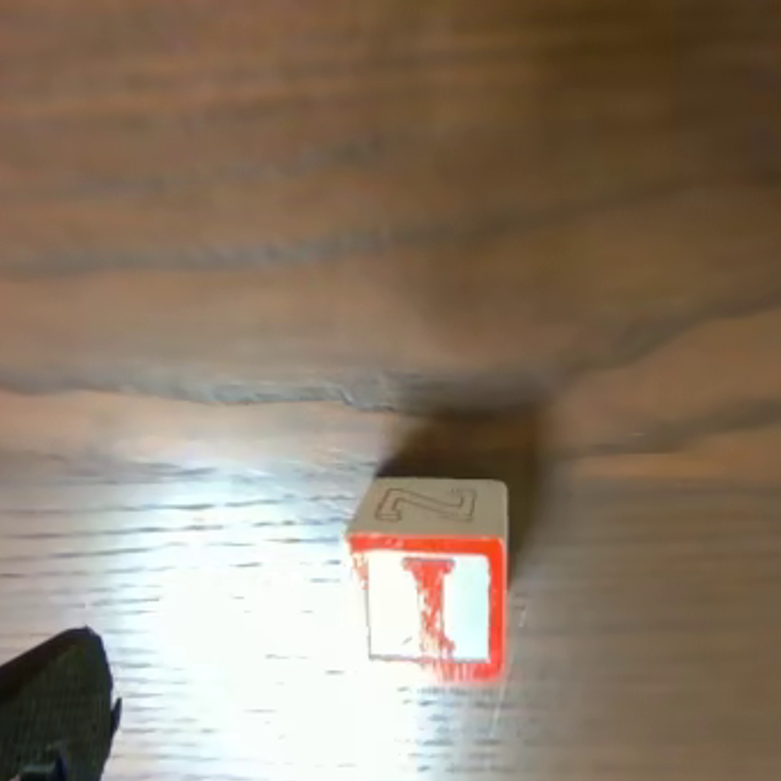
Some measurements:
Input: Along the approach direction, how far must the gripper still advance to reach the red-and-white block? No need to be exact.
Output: About 0.05 m.
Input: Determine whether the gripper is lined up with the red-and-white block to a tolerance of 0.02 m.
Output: Yes.
